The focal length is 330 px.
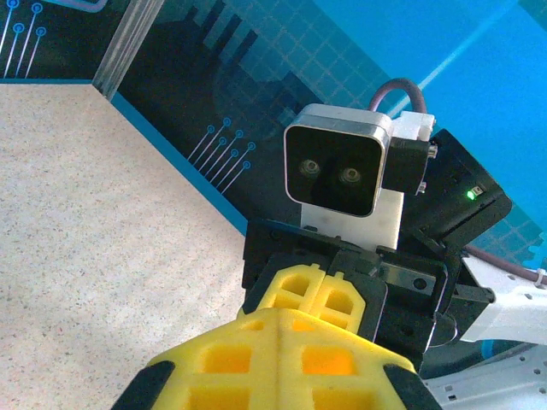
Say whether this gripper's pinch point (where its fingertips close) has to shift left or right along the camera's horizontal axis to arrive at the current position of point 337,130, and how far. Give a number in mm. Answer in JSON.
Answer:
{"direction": "right", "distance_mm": 24}

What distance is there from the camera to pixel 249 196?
2.436 feet

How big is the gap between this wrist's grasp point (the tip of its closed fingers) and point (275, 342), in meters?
0.023

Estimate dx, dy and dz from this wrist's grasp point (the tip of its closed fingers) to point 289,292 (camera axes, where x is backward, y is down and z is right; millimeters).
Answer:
(-41, 1, 5)

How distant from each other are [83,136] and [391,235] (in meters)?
0.589

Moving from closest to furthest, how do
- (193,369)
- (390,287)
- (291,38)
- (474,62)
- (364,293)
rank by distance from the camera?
(193,369), (364,293), (390,287), (474,62), (291,38)

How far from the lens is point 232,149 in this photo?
0.720 m

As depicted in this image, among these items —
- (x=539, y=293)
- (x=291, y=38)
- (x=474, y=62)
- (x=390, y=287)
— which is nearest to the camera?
(x=390, y=287)

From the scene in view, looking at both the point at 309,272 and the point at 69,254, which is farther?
the point at 69,254

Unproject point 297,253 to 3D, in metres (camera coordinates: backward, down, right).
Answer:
(-0.165, 0.024, 0.012)

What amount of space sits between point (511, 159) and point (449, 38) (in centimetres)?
22.9

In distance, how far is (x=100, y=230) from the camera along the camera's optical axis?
1.571 ft

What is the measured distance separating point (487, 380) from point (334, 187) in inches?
13.87

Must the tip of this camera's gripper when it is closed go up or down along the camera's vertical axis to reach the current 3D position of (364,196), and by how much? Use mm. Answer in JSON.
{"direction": "up", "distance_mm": 38}

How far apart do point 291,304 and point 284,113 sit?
57.2 centimetres

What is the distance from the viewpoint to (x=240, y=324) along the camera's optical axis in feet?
0.260

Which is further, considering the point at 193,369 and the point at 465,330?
the point at 465,330

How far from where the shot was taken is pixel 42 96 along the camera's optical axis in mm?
582

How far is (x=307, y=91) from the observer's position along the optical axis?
0.632 meters

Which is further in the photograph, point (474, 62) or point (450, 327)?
point (474, 62)

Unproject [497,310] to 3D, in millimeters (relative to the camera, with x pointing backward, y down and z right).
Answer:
(-253, 81, 172)

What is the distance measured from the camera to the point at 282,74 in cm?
63.6

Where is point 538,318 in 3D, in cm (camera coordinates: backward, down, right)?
(-26.5, 9.1, 21.3)

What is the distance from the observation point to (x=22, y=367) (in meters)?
0.320

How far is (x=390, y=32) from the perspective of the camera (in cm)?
55.9

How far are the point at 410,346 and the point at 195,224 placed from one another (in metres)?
0.513

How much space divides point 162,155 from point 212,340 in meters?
0.695
